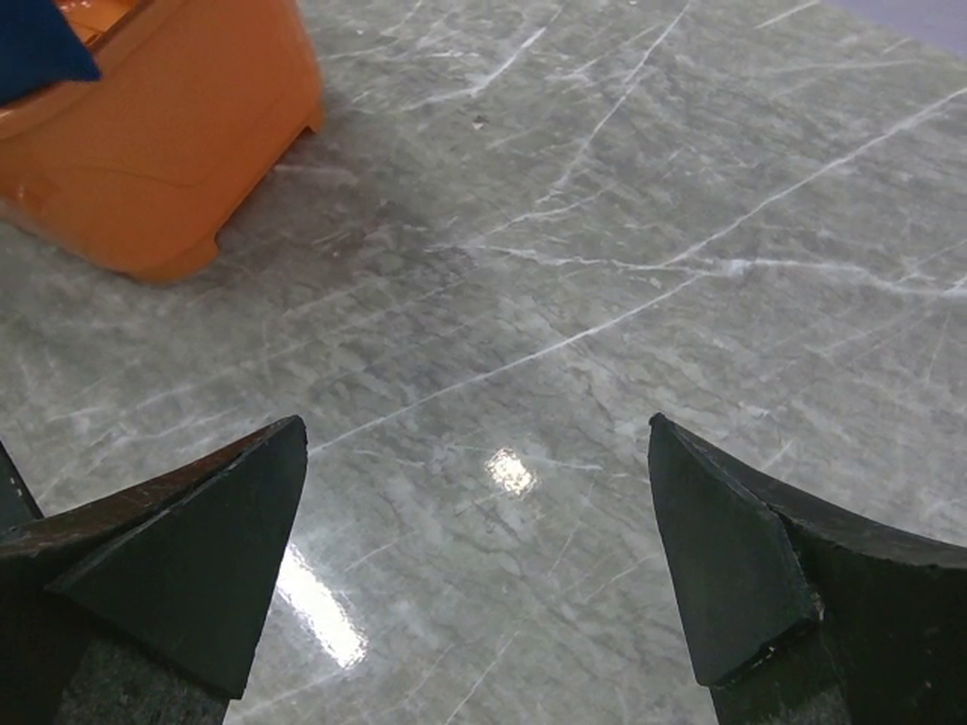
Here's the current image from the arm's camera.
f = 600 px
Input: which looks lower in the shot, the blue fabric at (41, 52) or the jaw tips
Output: The jaw tips.
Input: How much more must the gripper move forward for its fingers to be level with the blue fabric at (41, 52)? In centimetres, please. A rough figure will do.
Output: 20 centimetres.
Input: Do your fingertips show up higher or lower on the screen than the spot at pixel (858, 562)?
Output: Higher.
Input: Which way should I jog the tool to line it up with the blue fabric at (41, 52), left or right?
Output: Left.
